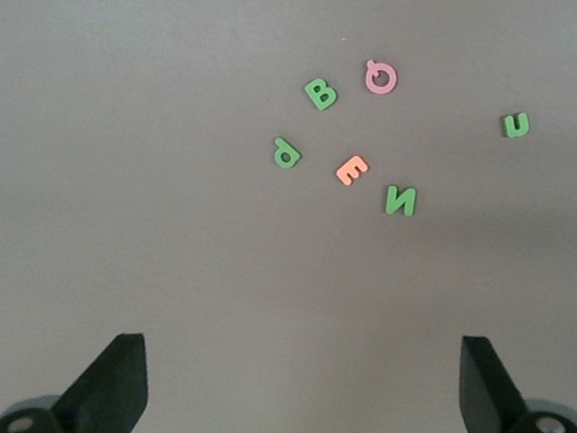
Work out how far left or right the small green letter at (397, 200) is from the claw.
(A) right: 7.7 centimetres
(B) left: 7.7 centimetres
(A)
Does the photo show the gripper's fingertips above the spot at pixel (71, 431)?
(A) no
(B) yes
(B)
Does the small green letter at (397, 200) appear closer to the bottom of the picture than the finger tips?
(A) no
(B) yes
(A)
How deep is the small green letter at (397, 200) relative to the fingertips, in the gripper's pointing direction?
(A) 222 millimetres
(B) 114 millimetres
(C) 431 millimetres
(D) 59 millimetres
(C)
